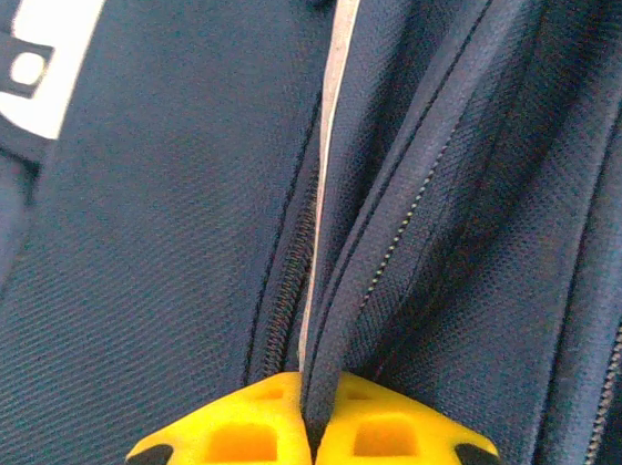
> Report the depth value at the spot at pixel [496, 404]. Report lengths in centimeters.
Approximately 8.0 centimeters
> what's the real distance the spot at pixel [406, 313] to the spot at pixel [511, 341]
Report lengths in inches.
Approximately 0.8 inches
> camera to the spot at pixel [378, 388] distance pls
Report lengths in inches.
Approximately 3.3 inches
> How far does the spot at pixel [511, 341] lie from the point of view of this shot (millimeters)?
Approximately 80 millimeters
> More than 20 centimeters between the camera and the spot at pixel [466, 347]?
No
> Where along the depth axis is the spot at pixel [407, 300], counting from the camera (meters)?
Approximately 0.086 meters
